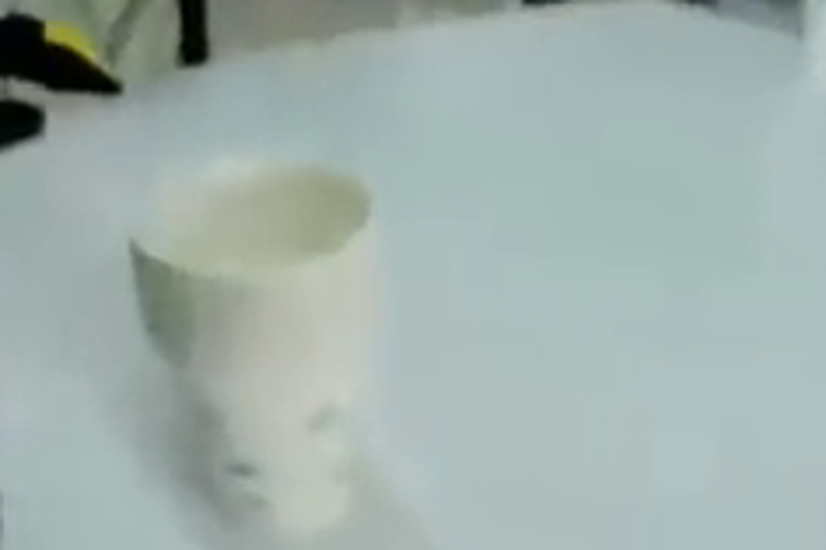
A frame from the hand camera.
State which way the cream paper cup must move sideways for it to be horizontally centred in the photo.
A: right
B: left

A

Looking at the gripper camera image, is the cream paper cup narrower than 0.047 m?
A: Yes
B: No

B

